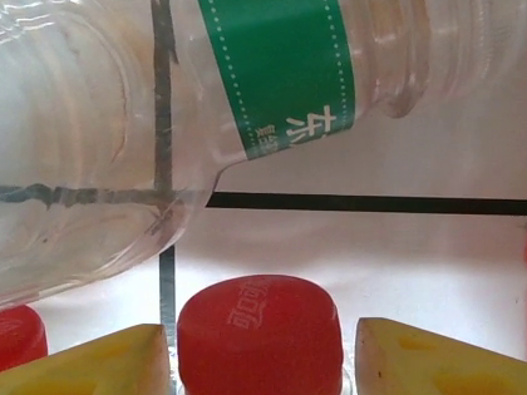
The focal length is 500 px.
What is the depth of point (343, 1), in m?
0.069
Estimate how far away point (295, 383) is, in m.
0.085
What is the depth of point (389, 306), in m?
0.124
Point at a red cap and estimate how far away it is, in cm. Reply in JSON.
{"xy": [259, 337], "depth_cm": 8.6}
